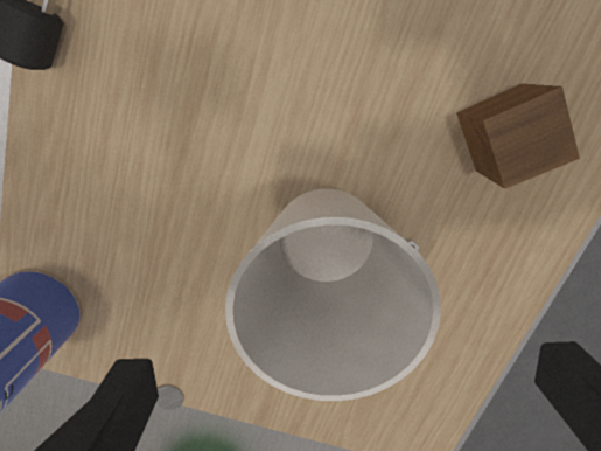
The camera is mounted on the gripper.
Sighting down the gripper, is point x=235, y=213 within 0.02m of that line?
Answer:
no
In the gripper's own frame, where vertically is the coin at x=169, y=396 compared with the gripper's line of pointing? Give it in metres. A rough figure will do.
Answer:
It's 0.14m down.
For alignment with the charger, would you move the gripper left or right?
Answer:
I'd say left.
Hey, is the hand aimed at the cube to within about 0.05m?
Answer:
no
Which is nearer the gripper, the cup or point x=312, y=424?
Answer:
Closer one's the cup.
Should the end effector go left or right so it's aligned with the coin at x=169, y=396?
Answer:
It's left for the coin at x=169, y=396.
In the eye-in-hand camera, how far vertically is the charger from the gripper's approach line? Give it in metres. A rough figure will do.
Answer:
Approximately 0.10m up.
